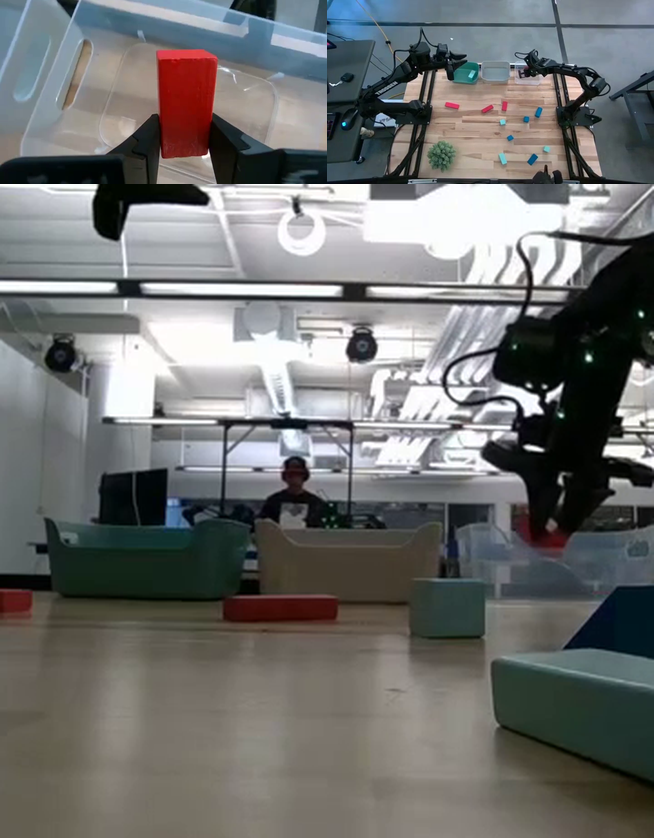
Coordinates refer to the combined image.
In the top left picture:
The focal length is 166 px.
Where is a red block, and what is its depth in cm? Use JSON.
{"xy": [186, 87], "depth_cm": 8.4}
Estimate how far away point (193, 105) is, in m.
0.087
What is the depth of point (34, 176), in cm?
3.6
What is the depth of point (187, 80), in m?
0.083
